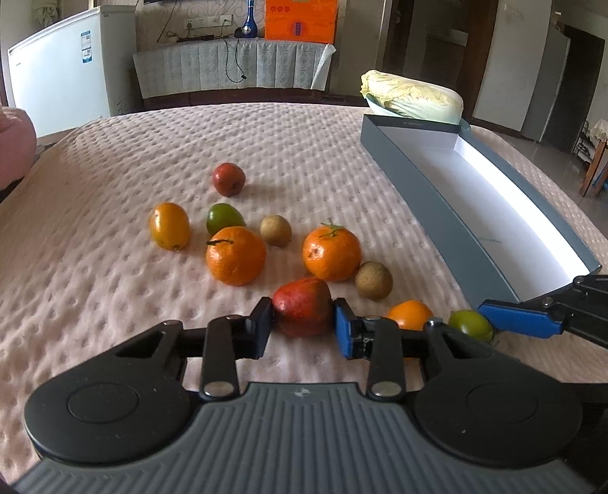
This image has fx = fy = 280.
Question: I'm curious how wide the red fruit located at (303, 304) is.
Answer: 3.0 cm.

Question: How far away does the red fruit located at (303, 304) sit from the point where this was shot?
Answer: 13.8 cm.

